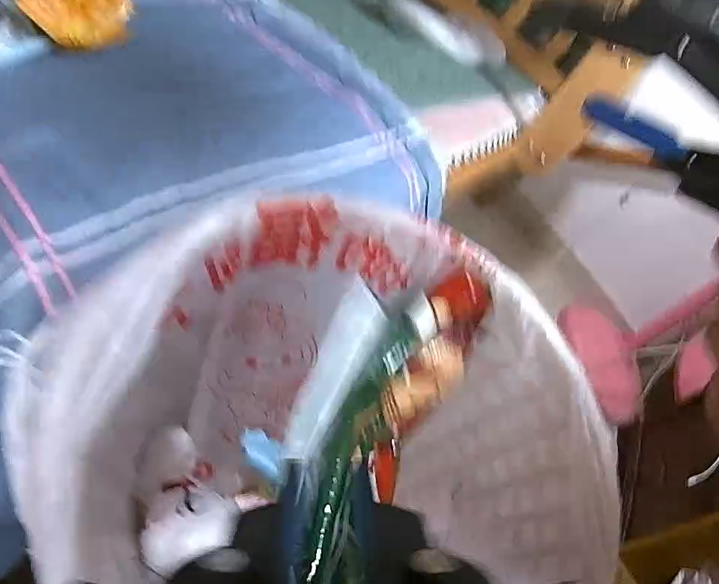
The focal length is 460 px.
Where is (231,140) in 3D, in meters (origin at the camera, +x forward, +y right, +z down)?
(0.305, -0.087, -0.109)

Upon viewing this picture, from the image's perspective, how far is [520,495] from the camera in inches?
10.34

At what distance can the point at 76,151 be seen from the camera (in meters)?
0.229

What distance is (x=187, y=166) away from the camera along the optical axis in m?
0.268

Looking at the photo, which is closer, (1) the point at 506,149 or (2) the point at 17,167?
(2) the point at 17,167

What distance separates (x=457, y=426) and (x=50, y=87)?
380 millimetres

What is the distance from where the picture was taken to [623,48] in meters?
0.134

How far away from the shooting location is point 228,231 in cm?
19.6

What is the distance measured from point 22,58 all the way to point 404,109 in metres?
0.391

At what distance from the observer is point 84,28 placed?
274mm

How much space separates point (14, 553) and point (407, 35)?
33.50 inches

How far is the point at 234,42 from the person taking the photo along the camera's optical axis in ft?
1.327

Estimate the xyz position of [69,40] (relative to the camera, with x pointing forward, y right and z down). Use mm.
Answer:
(271, -219, -211)

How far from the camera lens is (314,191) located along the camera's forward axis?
32.6 cm

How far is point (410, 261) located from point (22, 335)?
0.209m

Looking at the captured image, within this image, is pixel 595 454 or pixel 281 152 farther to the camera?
pixel 281 152

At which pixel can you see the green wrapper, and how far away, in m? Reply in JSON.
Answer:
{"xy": [380, 387], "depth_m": 0.121}

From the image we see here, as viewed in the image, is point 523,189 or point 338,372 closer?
point 338,372
